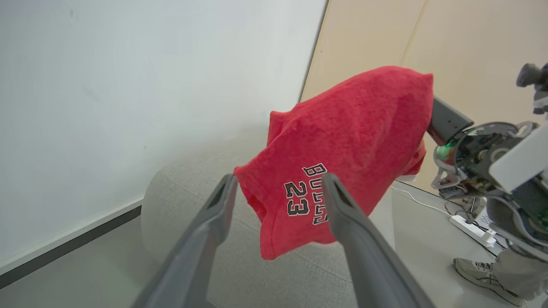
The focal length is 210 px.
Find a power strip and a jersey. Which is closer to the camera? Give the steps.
Power strip: at (470, 226), depth ≈ 103.6 cm
Jersey: at (343, 141), depth ≈ 18.5 cm
Comparison: 18.5 < 103.6
Closer to the camera: jersey
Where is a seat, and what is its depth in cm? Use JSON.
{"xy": [183, 201], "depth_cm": 41.7}
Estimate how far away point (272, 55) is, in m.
1.07
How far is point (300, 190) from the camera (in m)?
0.20
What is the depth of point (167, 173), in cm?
45.8
